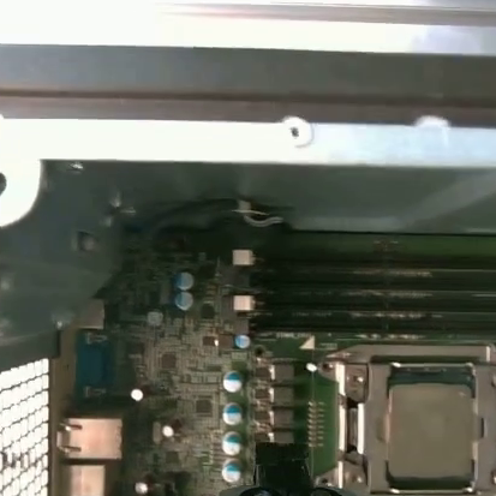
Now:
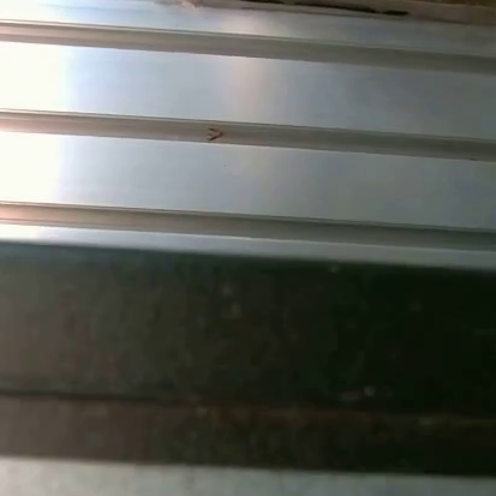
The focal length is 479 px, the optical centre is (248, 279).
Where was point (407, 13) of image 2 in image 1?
out of view
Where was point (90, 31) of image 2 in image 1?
[273, 7]
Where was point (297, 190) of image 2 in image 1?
hidden
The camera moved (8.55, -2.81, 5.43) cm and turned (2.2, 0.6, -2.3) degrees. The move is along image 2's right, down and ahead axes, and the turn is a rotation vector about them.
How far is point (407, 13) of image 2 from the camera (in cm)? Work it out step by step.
In image 1: out of view, so can't triangulate
Depth: about 20.9 cm
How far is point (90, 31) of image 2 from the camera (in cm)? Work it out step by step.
In image 1: (273, 7)
Lens distortion: small
Without the rotation = (273, 7) rotated by (-2.2, -0.6, 2.3) degrees = (278, 32)
Shift in x = 278 - 90 = 188 px
Pixels from centre = 278 - 248 = 30 px
Depth = (focal length * move right - pixels from centre * move ahead) / shift = (479 * 8.55 - 30 * 5.43) / 188 = (4095.45 - 162.9) / 188 = 3932.55 / 188 = 20.9 cm
